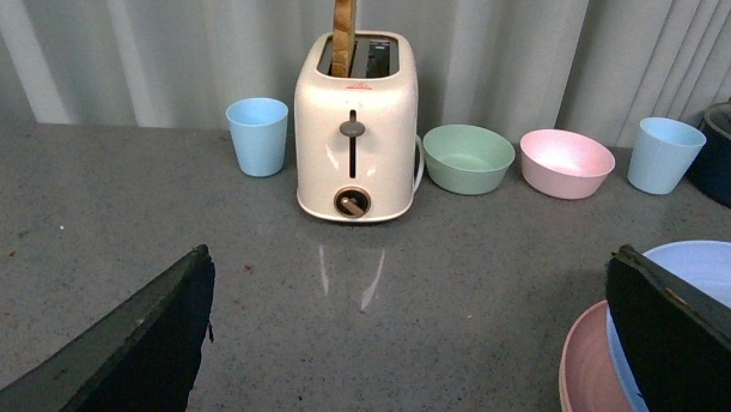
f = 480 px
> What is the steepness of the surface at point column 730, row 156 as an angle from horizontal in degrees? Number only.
85
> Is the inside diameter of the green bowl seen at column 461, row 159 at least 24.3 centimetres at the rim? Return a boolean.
False
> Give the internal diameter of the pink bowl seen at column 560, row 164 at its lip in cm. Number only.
10.6
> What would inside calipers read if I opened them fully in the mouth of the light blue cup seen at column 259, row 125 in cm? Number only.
7.6
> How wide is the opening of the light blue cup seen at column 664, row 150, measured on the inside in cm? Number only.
6.6
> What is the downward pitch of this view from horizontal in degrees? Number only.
36
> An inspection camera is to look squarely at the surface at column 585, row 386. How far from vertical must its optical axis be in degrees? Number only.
33
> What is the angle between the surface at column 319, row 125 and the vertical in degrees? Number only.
2
